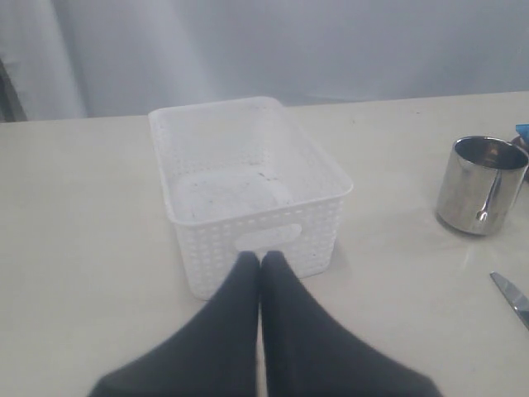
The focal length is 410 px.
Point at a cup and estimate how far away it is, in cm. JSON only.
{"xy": [481, 186], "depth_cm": 37.1}
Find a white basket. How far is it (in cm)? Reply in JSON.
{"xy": [249, 183], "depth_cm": 48.8}
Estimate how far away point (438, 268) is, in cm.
37.3
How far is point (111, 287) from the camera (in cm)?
35.8
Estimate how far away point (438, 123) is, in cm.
62.9
